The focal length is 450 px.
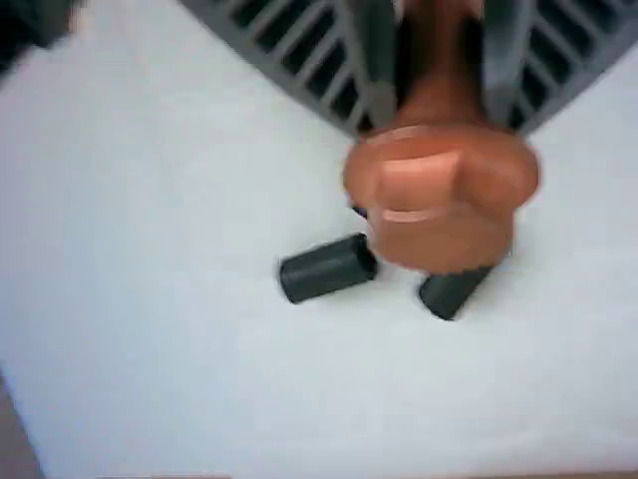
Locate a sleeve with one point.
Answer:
(454, 291)

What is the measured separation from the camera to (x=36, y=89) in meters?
0.275

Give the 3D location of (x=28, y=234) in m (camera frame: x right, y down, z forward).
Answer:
(-0.164, -0.003, 0.255)

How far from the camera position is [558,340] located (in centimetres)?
29.4

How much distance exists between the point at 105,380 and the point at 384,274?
0.172m

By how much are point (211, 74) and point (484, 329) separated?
239 mm

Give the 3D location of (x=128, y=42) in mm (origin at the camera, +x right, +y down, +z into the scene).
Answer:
(-121, -125, 286)

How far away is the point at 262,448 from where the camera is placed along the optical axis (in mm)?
255

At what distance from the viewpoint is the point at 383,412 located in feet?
0.881

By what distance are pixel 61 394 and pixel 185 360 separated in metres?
0.067

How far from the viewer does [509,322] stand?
29.1cm

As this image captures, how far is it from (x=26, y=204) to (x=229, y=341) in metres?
0.140

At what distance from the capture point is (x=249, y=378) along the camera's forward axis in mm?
260

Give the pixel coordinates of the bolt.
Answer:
[439, 200]

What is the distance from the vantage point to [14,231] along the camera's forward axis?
0.833ft

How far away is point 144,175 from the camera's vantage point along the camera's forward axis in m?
0.271
